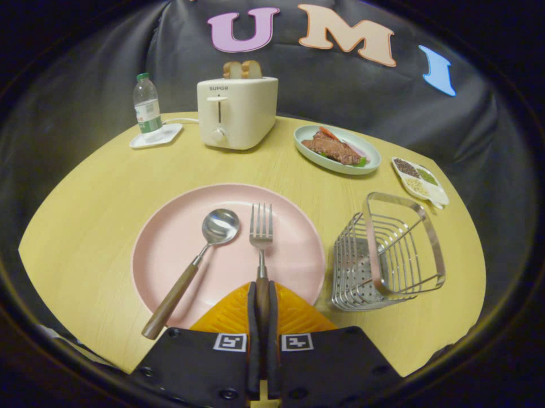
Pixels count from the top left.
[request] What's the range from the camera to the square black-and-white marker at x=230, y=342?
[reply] Around 5.5 centimeters
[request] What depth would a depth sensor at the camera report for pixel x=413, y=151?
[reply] Around 57.0 centimeters
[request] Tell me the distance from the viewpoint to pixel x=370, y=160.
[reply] Around 37.3 centimeters
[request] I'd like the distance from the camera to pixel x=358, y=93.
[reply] Around 49.0 centimeters
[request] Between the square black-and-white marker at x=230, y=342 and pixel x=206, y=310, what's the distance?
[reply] Around 11.6 centimeters
